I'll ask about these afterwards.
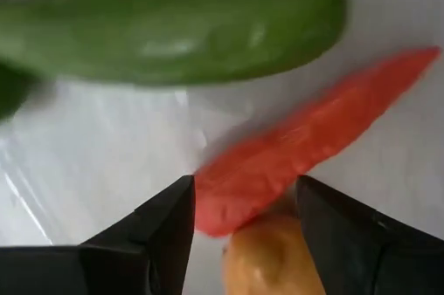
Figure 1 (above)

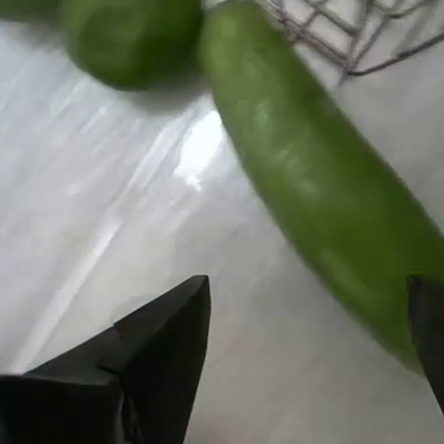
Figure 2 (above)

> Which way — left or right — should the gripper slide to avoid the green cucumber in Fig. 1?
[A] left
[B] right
B
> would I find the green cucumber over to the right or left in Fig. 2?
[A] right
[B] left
A
